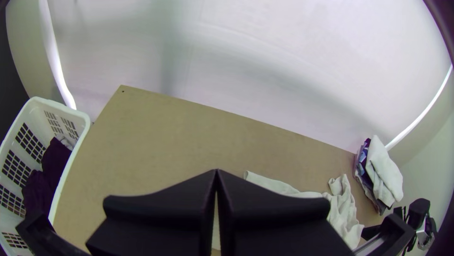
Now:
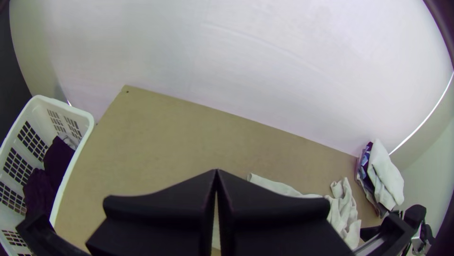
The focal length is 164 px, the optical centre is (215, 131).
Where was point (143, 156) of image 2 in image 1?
[138, 155]
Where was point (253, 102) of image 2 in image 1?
[249, 99]
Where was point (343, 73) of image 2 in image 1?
[339, 70]
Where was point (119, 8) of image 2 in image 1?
[114, 8]
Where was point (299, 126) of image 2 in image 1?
[296, 123]
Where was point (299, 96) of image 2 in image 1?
[295, 92]
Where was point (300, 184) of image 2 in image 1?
[297, 182]
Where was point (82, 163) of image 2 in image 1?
[78, 163]
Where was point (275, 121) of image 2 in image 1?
[272, 118]
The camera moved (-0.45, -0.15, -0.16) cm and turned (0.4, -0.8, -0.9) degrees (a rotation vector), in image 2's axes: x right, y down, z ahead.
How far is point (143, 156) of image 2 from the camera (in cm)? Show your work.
Match in image 1: (138, 155)
Lens distortion: too large to triangulate
Depth by eye ≈ 33.1 cm
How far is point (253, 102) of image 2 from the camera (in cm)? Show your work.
Match in image 1: (249, 99)
Lens distortion: small
Without the rotation = (249, 99) rotated by (-0.4, 0.8, 0.9) degrees = (252, 101)
Shift in x = 252 − 253 = -1 px, too small to triangulate
Depth by eye ≈ 50.3 cm
